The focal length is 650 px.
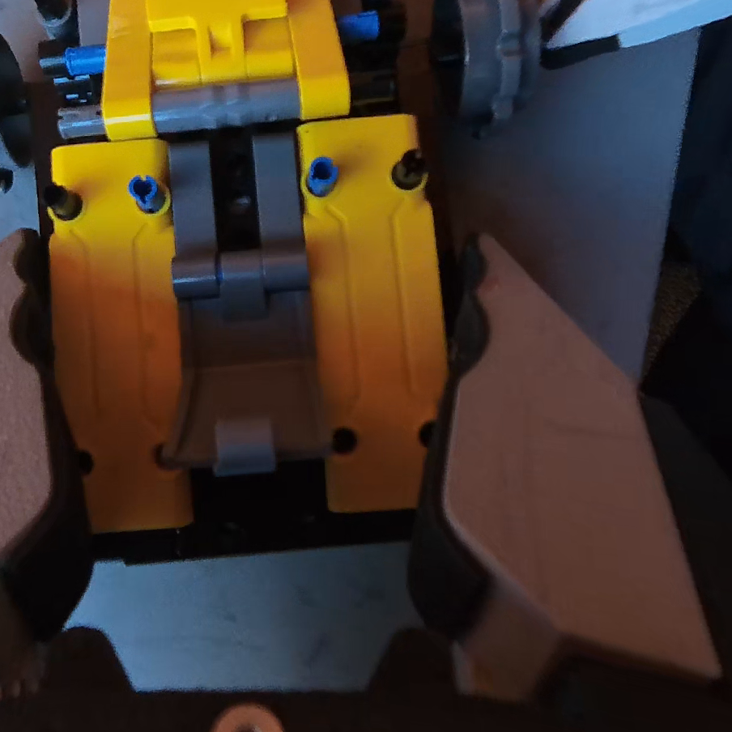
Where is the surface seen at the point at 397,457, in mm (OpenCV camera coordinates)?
(4, 15, 121)

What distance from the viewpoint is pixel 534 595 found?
0.07 meters

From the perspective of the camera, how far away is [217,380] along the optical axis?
11.5 centimetres

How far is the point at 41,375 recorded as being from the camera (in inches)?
3.40

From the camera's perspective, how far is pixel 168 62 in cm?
10.5

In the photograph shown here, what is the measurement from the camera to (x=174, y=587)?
0.15 metres

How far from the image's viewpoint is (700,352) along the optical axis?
333 mm

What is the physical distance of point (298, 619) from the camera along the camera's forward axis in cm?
15.8

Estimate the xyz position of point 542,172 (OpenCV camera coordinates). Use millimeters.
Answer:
(41, -50, 167)

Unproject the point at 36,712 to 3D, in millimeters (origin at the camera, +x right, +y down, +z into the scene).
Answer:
(-27, 27, 51)

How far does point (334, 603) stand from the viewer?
0.16 meters

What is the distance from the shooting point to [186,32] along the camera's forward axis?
0.351 ft
